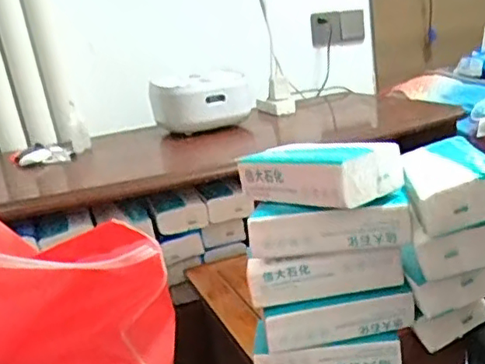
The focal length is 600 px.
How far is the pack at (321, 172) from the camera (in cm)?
66.1
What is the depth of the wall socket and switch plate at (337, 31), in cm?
166.7
